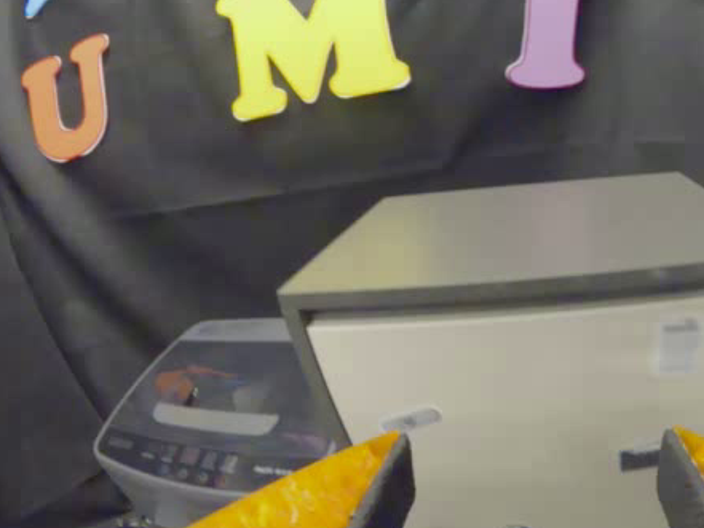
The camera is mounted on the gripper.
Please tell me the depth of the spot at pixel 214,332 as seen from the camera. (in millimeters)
823 mm
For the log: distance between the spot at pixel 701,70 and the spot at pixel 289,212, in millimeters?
848 mm
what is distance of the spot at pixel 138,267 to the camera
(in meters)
1.203 m
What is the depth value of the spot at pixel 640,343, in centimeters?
33.7 cm
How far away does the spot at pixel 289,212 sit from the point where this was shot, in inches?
41.5 in
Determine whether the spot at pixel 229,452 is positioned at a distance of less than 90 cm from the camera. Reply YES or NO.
YES
